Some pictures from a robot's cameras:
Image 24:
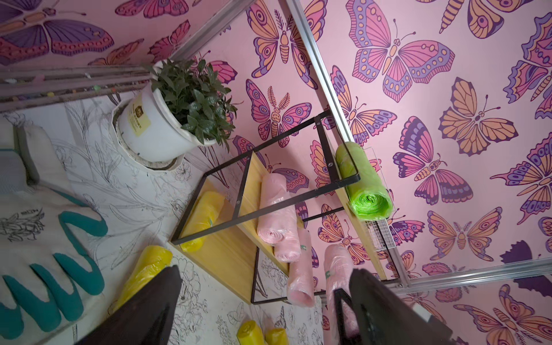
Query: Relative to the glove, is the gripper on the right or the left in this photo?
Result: Right.
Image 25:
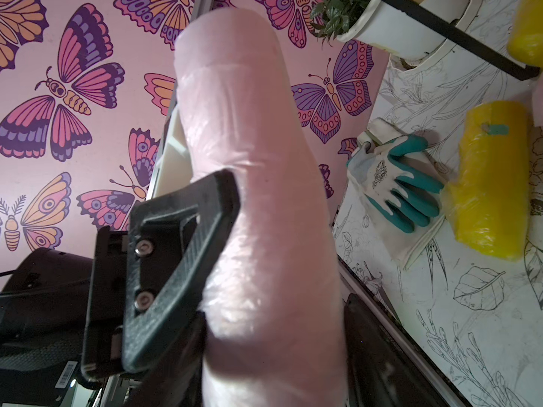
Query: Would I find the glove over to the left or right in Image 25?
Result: Right.
